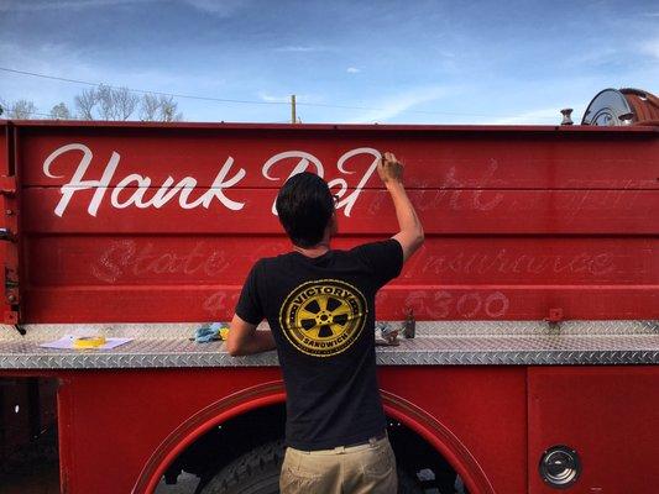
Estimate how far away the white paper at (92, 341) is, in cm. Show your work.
Opposite edges: (46, 342), (131, 341)
Physical size: about 35.5 cm
Apparent size = sqrt((131 - 46)^2 + (342 - 341)^2) = 85 px
Focal length: about 550 px
Depth = focal length * physical size / apparent size = 550 * 35.5 / 85 = 229.7 cm
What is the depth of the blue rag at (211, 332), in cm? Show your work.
Opposite edges: (193, 334), (227, 329)
Physical size: about 14.6 cm
Apparent size = sqrt((227 - 193)^2 + (334 - 329)^2) = 34 px
Depth = focal length * physical size / apparent size = 550 * 14.6 / 34 = 236.2 cm
